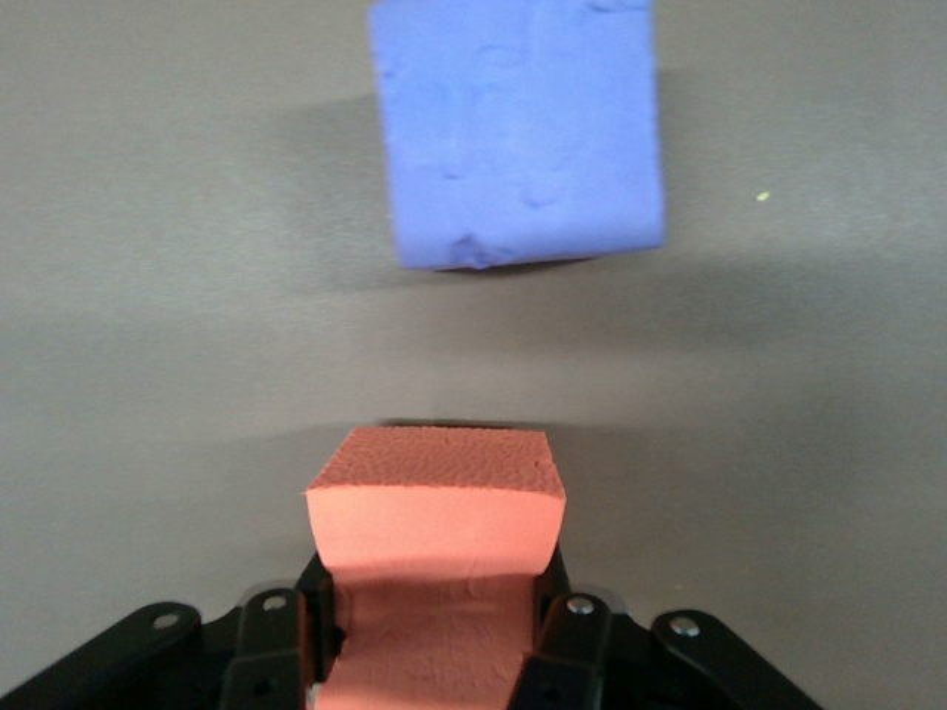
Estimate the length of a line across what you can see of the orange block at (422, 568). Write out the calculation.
True size ≈ 5.0 cm
Edges: (329, 568), (543, 568)
Size in pixels = 543 − 329 = 214 px
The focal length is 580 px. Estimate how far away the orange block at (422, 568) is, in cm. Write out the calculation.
Distance = focal length × true size ÷ size in pixels = 580 × 5.0 ÷ 214 = 13.6 cm
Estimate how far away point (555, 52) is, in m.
0.124
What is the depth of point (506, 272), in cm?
19.0
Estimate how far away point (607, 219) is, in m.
0.129
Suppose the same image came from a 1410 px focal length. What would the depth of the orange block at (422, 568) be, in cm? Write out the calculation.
Distance = focal length × true size ÷ size in pixels = 1410 × 5.0 ÷ 214 = 32.9 cm
